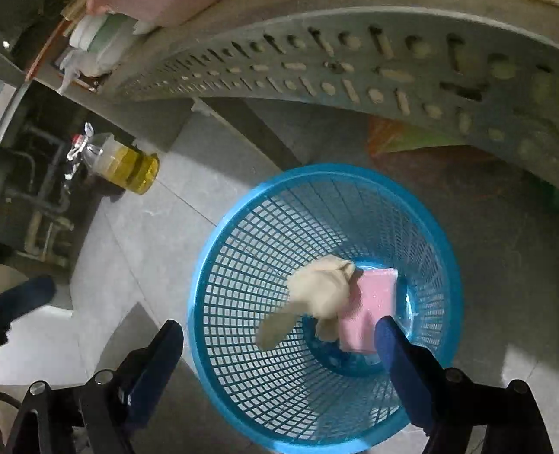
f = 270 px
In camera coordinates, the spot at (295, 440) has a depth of 15.7 centimetres.
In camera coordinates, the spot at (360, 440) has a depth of 12.9 centimetres.
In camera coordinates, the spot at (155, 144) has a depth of 85.2 centimetres.
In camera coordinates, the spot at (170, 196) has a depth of 76.3 centimetres.
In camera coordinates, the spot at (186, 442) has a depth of 43.0 centimetres.
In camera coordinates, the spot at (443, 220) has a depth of 32.4 centimetres.
